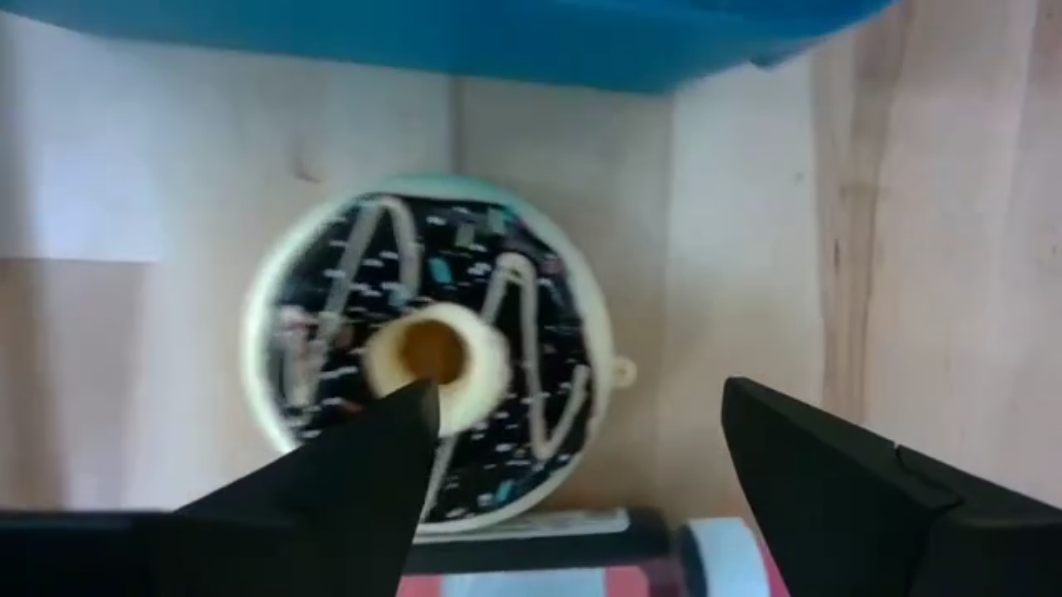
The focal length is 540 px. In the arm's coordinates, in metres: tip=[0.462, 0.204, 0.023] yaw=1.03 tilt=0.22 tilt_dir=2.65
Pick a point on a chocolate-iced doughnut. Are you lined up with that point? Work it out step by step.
Chocolate-iced doughnut: pixel (422, 359)
Where the gripper would land: (585, 396)
Gap right in the picture ≈ -0.033 m
Gap up in the picture ≈ 0.007 m
Picture right, in the arm's axes = (cos(yaw), sin(yaw)) = (cos(1.03), sin(1.03)) = (0.515, 0.857)
Picture up, in the arm's axes = (-sin(yaw), cos(yaw)) = (-0.857, 0.515)
Move = gap right × picture right + gap up × picture up = -0.033 × (0.515, 0.857) + 0.007 × (-0.857, 0.515) = (-0.023, -0.025) m
New position = tip + move = (0.462, 0.204) + (-0.023, -0.025) = (0.439, 0.179) m
Length of the move = √((-0.023)² + (-0.025)²) = 0.034 m
Lined up (within 0.02 m)? 0.034 ≥ 0.02, so no
